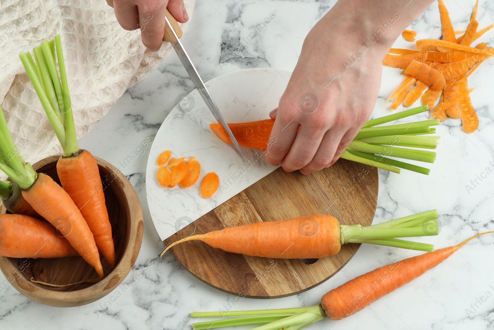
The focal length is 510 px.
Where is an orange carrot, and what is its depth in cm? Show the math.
Position in the image: (88, 197)
Edges: (73, 156), (114, 267)
Apparent span = √((114 - 73)² + (267 - 156)²) = 118 px
Real span ≈ 11.5 cm
Depth = focal length × real span / apparent span = 510 × 11.5 / 118 = 49.7 cm
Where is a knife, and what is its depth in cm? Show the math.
Position in the image: (192, 72)
Edges: (167, 9), (242, 154)
Apparent span = √((242 - 167)² + (154 - 9)²) = 163 px
Real span ≈ 16.9 cm
Depth = focal length × real span / apparent span = 510 × 16.9 / 163 = 52.9 cm
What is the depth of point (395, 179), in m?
0.626
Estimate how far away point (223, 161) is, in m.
0.597
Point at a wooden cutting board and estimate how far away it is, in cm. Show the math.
Position in the image: (274, 205)
Edges: (192, 273), (378, 181)
Apparent span = √((378 - 192)² + (273 - 181)²) = 208 px
Real span ≈ 23.6 cm
Depth = focal length × real span / apparent span = 510 × 23.6 / 208 = 57.9 cm
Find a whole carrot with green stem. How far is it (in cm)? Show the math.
Position in the image: (64, 130)
Edges: (39, 47), (112, 267)
Apparent span = √((112 - 39)² + (267 - 47)²) = 232 px
Real span ≈ 21.8 cm
Depth = focal length × real span / apparent span = 510 × 21.8 / 232 = 47.9 cm
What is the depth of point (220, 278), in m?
0.565
